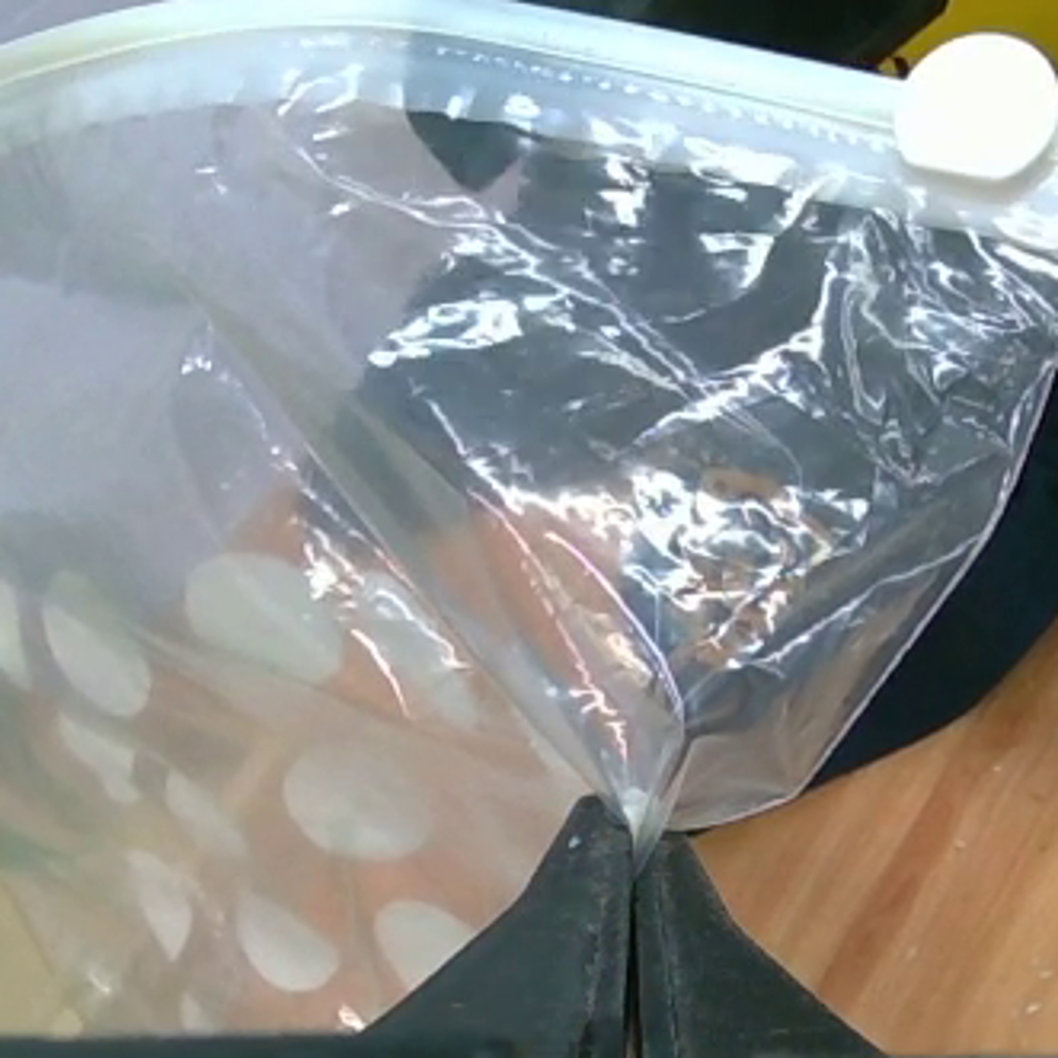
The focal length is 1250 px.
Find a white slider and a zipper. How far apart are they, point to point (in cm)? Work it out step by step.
White slider: pixel (979, 100), depth ≈ 12.0 cm
Zipper: pixel (397, 17), depth ≈ 13.9 cm
Offset across the image ≈ 6.3 cm
Depth offset = 13.9 - 12.0 = 1.9 cm
Straight-line distance = √(offset across the image² + depth offset²) = √(6.3² + 1.9²) = 6.6 cm
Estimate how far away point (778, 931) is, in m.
0.406
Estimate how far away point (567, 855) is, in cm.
12.6
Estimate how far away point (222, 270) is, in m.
0.160
